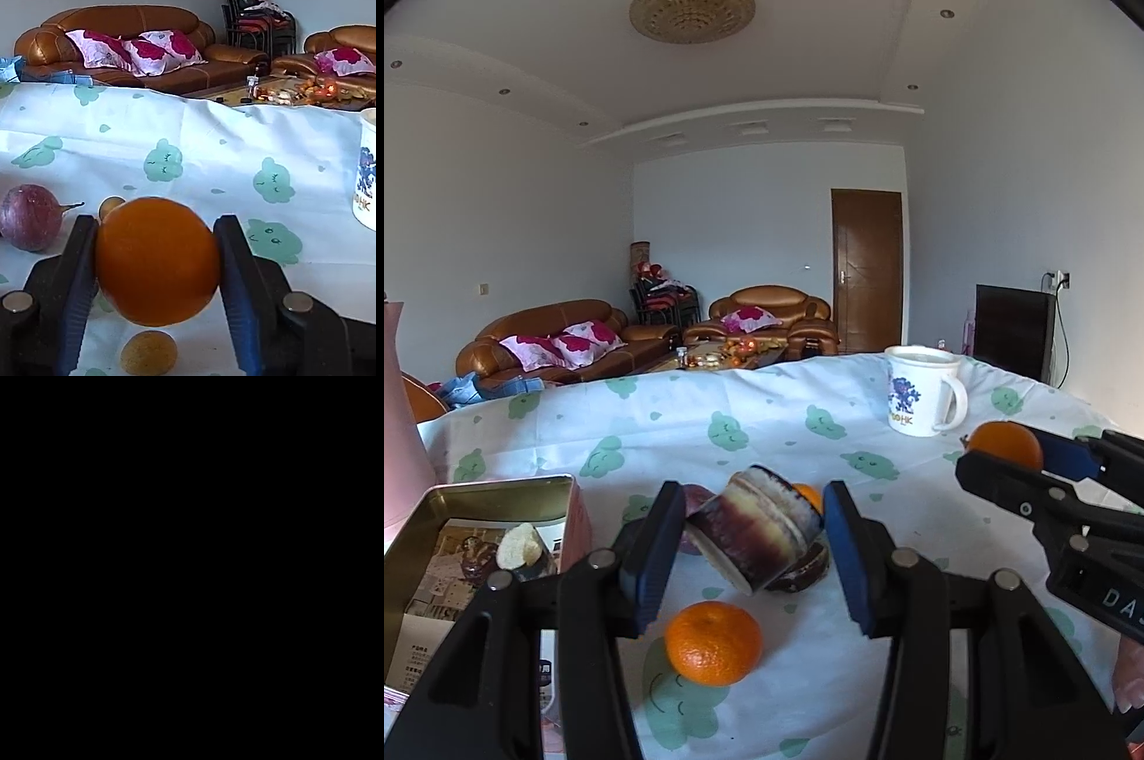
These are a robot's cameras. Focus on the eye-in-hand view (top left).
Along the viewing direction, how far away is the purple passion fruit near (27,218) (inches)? 10.2 in
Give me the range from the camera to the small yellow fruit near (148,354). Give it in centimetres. 18.8 cm
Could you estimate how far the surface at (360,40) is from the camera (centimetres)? 335.1 cm
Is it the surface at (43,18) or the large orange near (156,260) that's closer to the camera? the large orange near (156,260)
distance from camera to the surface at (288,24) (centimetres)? 392.0 cm
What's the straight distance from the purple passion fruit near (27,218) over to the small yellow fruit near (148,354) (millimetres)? 132 mm
